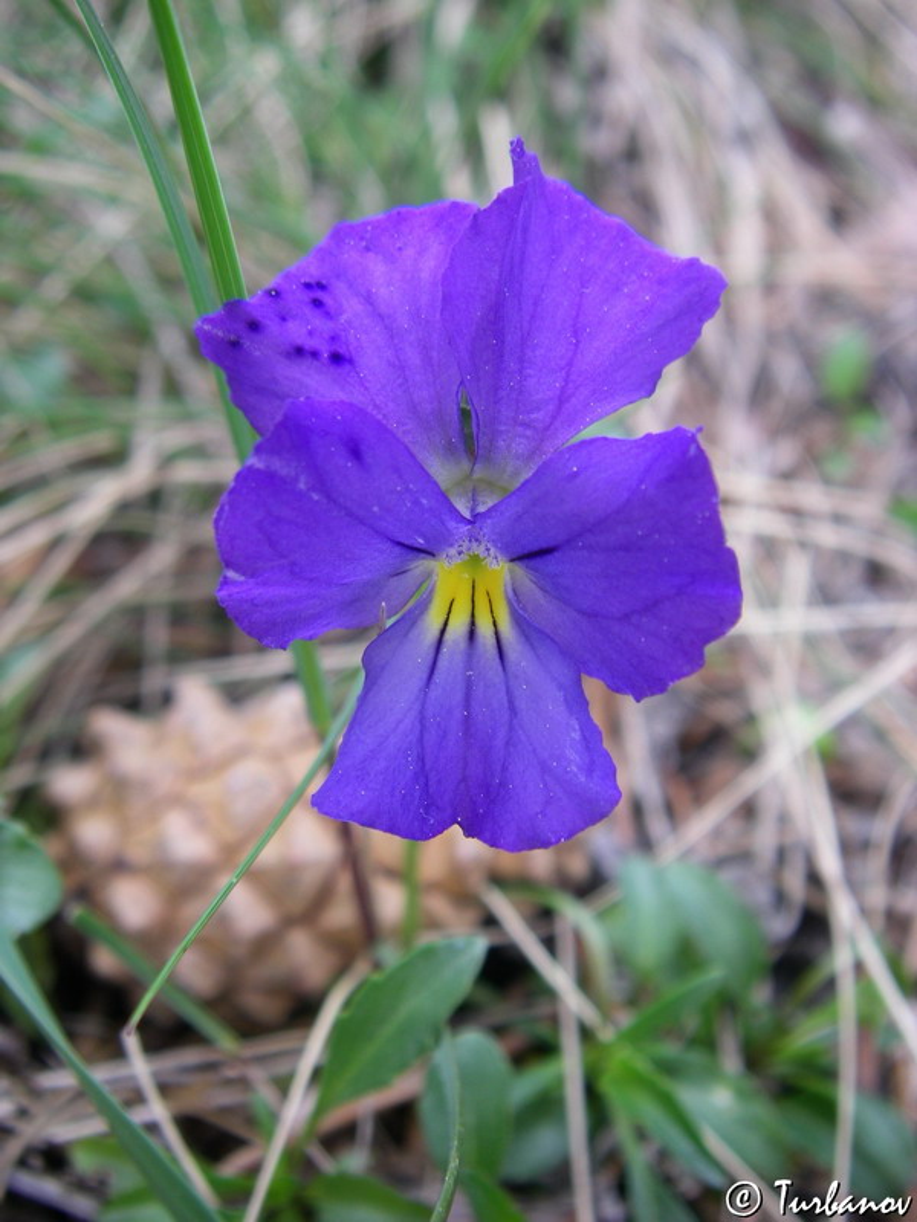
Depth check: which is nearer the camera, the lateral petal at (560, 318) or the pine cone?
lateral petal
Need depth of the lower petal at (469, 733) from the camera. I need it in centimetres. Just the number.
10.8
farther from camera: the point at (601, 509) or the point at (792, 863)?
point at (792, 863)
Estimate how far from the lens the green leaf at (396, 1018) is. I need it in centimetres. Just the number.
12.1
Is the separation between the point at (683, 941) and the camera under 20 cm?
yep
